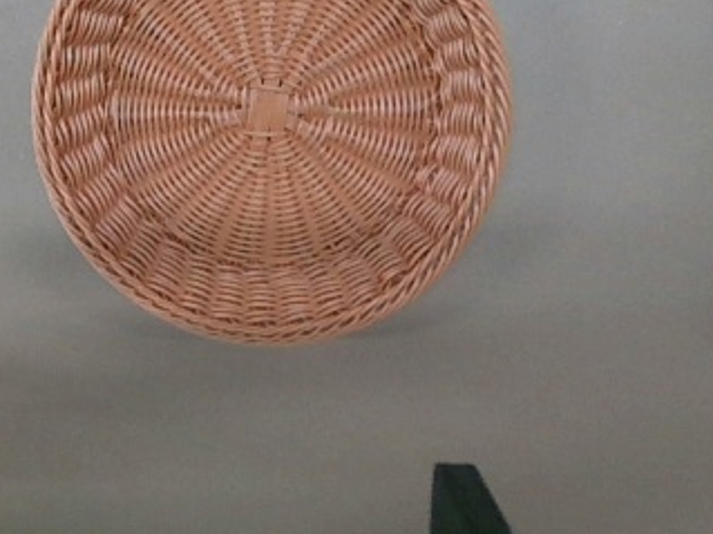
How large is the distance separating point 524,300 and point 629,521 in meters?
0.19

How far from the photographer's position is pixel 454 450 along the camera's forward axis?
649mm

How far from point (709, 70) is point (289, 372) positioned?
0.35 meters

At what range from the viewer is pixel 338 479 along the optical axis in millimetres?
649

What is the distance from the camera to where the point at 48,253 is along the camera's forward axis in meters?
0.59

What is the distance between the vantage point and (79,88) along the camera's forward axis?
1.739 ft

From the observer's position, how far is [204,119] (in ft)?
1.85

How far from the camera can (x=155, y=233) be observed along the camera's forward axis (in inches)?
22.64

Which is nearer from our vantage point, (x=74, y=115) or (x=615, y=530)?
(x=74, y=115)

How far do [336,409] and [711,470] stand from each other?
27.2 centimetres

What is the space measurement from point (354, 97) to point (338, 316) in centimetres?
14.3

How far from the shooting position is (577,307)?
0.63 m

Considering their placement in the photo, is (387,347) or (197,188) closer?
(197,188)

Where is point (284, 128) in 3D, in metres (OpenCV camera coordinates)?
(-0.048, -0.092, 0.570)

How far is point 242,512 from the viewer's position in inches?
25.64

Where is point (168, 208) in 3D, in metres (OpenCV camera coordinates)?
(-0.128, -0.039, 0.577)

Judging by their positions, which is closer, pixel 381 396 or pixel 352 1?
pixel 352 1

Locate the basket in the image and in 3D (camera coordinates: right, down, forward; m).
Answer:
(271,103), at (-0.057, -0.108, 0.563)
